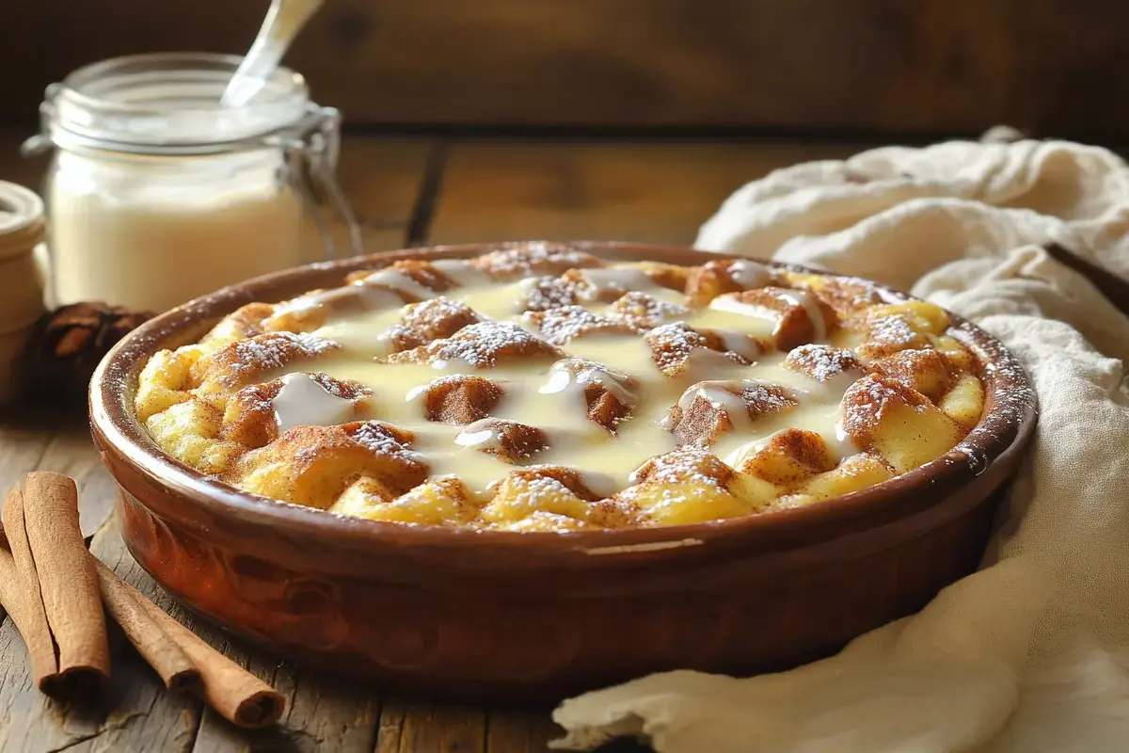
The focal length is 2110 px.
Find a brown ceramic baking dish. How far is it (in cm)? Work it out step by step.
Location: (544, 575)
Edges: (124, 534), (971, 561)
Size in the image = √((971 − 124)² + (561 − 534)²) = 847 px
Real size ≈ 22.5 cm
Distance = focal length × real size / size in the image = 2110 × 22.5 / 847 = 56.1 cm
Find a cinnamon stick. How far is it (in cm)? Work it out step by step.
Location: (66, 583)
Edges: (43, 472), (88, 691)
Size in the image = √((88 − 43)² + (691 − 472)²) = 224 px
Real size ≈ 6.3 cm
Distance = focal length × real size / size in the image = 2110 × 6.3 / 224 = 59.3 cm
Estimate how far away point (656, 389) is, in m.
0.64
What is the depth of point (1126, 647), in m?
0.59
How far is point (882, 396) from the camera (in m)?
0.61
